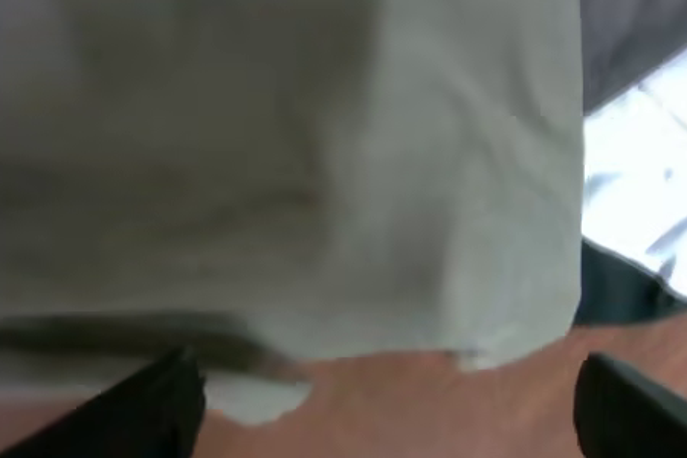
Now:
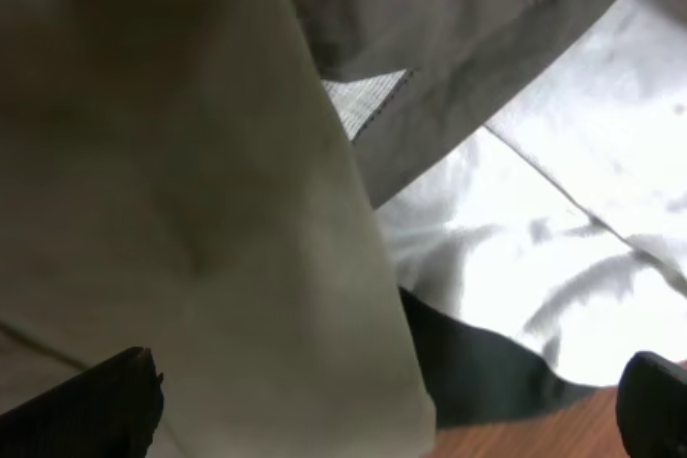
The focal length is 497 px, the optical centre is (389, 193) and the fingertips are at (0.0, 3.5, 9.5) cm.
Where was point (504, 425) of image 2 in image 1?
[620, 328]
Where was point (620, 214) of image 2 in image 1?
out of view
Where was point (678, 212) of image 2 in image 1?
out of view
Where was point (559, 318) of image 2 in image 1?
[678, 242]
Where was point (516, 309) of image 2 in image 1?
[642, 234]
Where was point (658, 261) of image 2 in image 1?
out of view
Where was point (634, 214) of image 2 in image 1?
out of view
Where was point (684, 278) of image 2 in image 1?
out of view
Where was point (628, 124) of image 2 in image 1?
out of view
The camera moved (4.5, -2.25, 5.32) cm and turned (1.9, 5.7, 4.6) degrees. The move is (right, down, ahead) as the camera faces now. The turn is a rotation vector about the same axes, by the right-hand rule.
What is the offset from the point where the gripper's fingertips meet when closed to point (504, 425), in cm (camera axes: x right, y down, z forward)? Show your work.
Same point in image 1: (620, 328)
Lens distortion: small
Without the rotation = (620, 328) rotated by (-1.9, -5.7, -4.6) degrees = (574, 323)
Parallax in y = 323 - 425 = -102 px
Pixels from centre = 323 - 193 = 130 px
Depth = (focal length · move down - pixels from centre · move ahead) / parallax = (497 · (-2.25) - 130 · 5.32) / (-102) = (-1118.25 - 691.6) / (-102) = -1809.85 / (-102) = 17.7 cm
Right of the camera = (x - centre x) · depth / focal length = (504 - 389) · 17.7 / 497 = 4.1 cm
Down from the camera = (y - centre y) · depth / focal length = (425 - 193) · 17.7 / 497 = 8.3 cm
Offset = (right, down, depth) - fingertips = (4.1, 8.3, 17.7) - (0.0, 3.5, 9.5) = (4.1, 4.8, 8.2) cm
Between the fingers? no
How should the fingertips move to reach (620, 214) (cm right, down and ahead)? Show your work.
Same point in image 1: out of view, so can't triangulate
Depth ≈ 14.1 cm
Right of the camera = (x - centre x) · depth / focal length = (620 - 389) · 14.1 / 497 = 6.6 cm
Down from the camera = (y - centre y) · depth / focal length = (214 - 193) · 14.1 / 497 = 0.6 cm
Offset = (right, down, depth) - fingertips = (6.6, 0.6, 14.1) - (0.0, 3.5, 9.5) = (6.6, -2.9, 4.6) cm
Between the fingers? no
